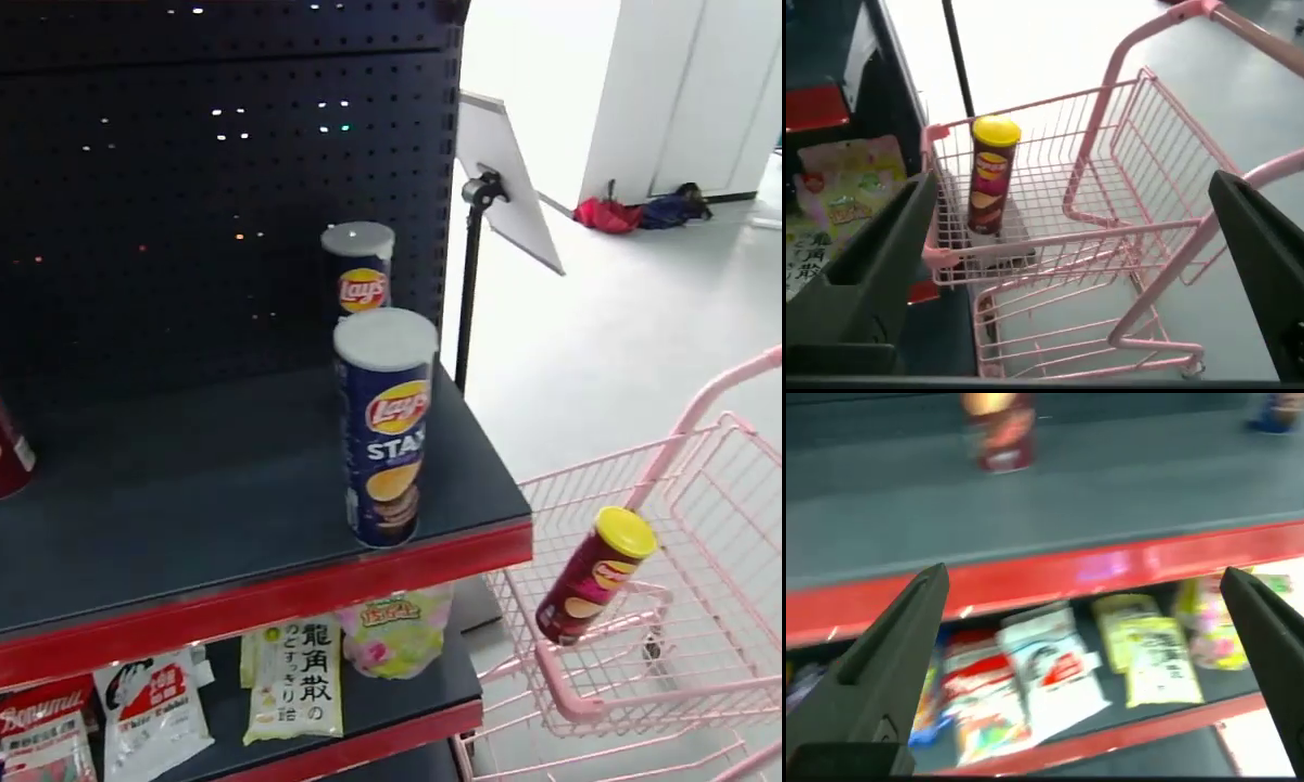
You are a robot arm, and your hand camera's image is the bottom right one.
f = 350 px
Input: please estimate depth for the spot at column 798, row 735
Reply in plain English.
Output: The camera is 6.8cm from the spot at column 798, row 735.
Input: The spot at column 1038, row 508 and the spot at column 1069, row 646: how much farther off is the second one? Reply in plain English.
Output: That's about 31.7cm.
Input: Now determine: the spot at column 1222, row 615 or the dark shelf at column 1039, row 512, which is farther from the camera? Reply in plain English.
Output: Farther: the spot at column 1222, row 615
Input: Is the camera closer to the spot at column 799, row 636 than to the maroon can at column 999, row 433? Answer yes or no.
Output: Yes.
